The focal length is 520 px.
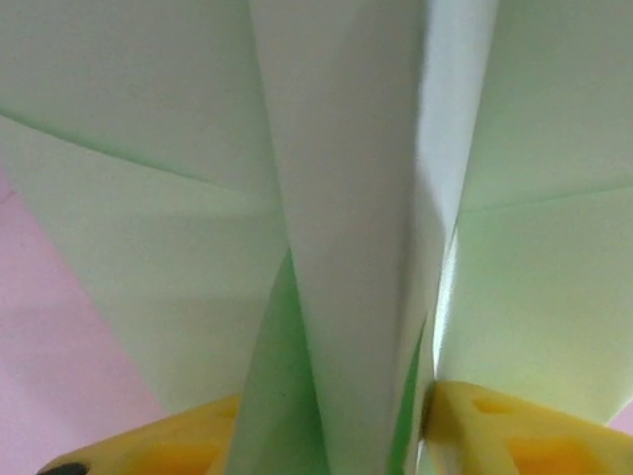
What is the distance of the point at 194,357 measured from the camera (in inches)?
3.63

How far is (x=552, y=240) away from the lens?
8.1cm

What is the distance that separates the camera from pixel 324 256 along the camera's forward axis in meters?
0.083

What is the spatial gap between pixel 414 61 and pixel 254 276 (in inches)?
1.66

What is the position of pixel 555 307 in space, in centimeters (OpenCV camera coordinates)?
(3.9, 1.2, 8.4)

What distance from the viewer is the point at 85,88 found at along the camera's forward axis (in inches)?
3.16

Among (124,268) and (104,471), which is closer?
(104,471)

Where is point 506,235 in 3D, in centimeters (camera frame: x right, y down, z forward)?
(3.0, 0.0, 8.1)

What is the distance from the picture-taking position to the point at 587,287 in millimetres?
82

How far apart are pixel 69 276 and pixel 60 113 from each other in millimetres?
27

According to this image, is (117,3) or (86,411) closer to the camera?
(117,3)

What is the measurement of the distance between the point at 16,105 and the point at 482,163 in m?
0.072

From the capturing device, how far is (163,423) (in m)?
0.079

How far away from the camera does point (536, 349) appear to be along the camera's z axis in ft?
0.284

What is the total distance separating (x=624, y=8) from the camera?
0.070 meters

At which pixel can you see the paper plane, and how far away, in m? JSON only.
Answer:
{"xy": [354, 161], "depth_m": 0.079}

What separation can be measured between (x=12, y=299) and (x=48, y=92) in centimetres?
3.6
